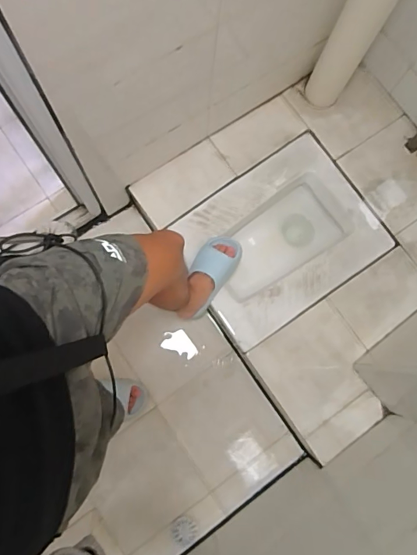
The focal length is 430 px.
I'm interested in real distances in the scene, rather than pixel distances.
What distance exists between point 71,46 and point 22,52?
8.1cm

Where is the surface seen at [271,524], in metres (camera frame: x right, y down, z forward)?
(0.162, 0.638, 1.109)

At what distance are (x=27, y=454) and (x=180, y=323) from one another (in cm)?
94.6

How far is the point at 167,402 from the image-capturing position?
4.397 feet

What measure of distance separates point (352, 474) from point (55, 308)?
0.883 metres

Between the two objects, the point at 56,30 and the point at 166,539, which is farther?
the point at 166,539

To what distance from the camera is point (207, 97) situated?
1154mm

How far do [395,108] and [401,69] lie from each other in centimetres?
12.1

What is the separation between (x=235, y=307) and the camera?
4.123 feet

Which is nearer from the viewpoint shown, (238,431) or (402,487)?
(402,487)

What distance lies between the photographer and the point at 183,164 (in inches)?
51.45

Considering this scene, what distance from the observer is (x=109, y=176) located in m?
1.183

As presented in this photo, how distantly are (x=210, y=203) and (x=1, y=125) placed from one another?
756 mm

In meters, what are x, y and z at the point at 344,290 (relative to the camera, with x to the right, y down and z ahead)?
(0.400, 0.038, 1.250)

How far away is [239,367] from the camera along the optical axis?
1.388 metres

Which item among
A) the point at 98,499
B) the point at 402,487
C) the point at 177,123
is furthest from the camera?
the point at 98,499

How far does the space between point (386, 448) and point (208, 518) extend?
554 mm

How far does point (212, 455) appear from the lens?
4.299ft

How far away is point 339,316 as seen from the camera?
1.242 m

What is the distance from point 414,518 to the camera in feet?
2.566

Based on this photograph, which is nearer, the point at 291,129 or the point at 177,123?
the point at 177,123

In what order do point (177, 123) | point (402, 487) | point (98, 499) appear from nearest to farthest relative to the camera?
1. point (402, 487)
2. point (177, 123)
3. point (98, 499)

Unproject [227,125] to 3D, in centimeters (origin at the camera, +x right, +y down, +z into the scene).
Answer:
(6.0, -47.7, 133.5)
